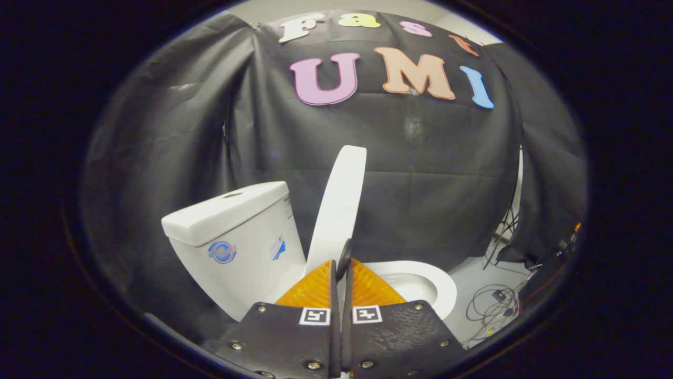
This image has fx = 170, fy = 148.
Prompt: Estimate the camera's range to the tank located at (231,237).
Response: 233 millimetres.

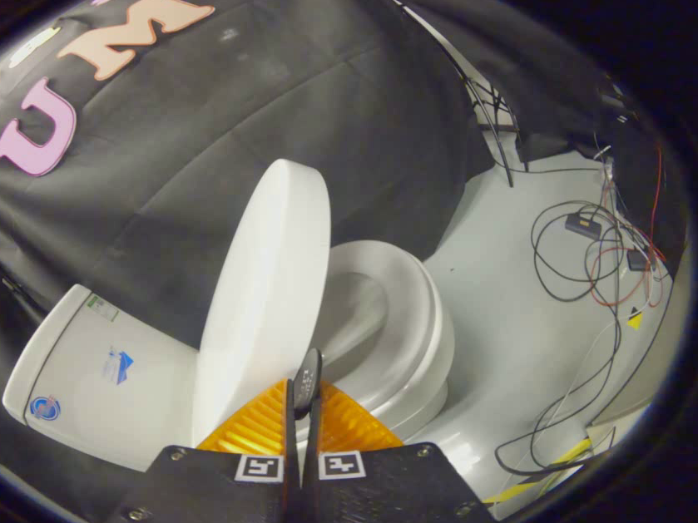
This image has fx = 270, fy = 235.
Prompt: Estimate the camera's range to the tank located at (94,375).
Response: 235 millimetres.

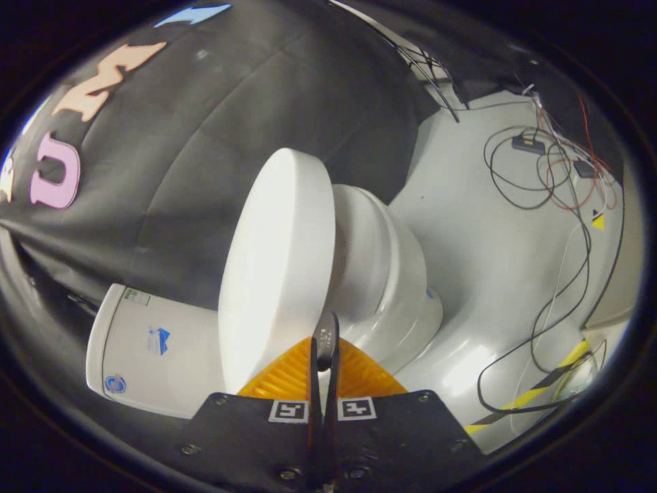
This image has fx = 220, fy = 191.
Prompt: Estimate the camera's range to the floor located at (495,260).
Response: 427 millimetres.

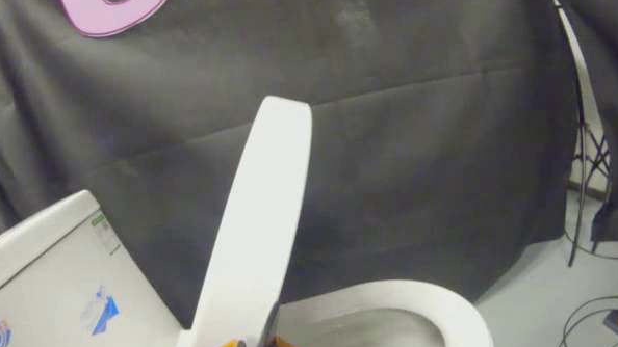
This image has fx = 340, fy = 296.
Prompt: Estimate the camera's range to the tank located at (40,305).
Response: 248 millimetres.

